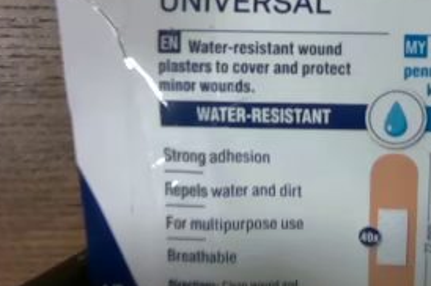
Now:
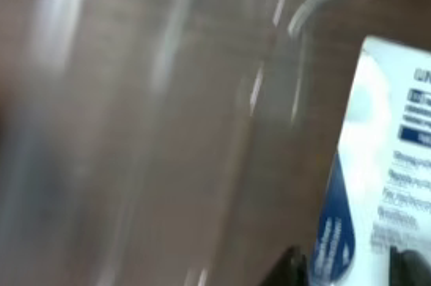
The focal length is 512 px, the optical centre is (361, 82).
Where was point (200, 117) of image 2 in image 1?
out of view
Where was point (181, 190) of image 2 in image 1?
out of view
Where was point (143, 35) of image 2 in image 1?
out of view
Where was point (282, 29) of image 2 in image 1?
out of view
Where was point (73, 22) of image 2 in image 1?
out of view
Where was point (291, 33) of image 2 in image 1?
out of view
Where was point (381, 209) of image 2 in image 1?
moved
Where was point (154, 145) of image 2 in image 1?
out of view
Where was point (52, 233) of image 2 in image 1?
out of view
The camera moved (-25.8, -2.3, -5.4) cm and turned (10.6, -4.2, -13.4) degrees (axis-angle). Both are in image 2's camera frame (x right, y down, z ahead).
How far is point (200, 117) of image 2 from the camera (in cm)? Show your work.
In image 1: out of view, so can't triangulate
Depth by eye ≈ 17.0 cm
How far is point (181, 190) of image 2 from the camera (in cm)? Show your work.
In image 1: out of view, so can't triangulate
Depth by eye ≈ 17.0 cm
